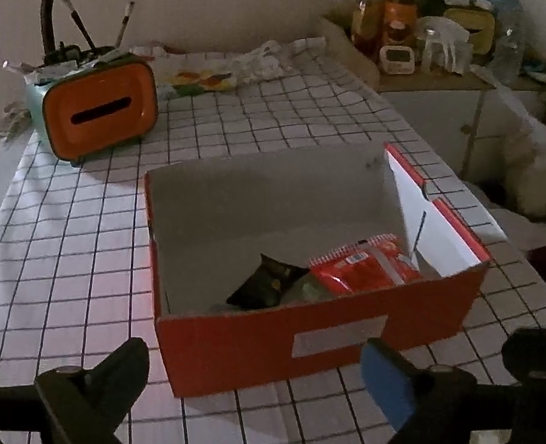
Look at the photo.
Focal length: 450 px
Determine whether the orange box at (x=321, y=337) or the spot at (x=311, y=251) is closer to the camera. The orange box at (x=321, y=337)
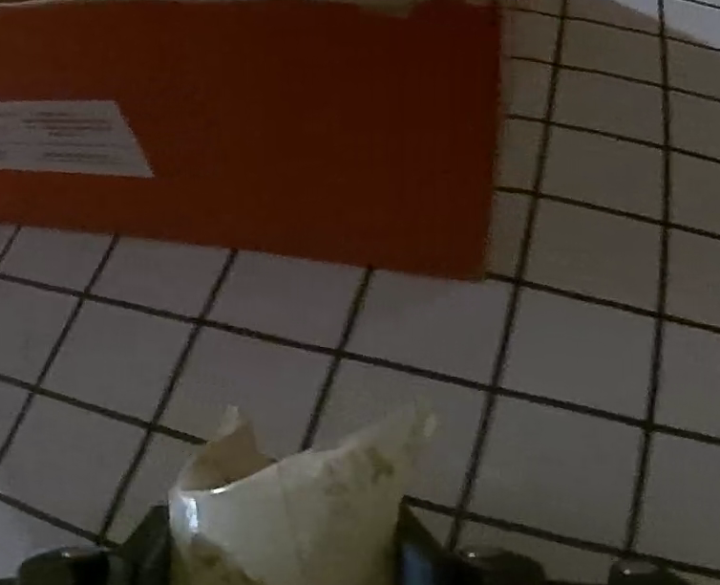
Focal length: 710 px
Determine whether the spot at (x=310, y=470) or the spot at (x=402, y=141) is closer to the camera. The spot at (x=310, y=470)
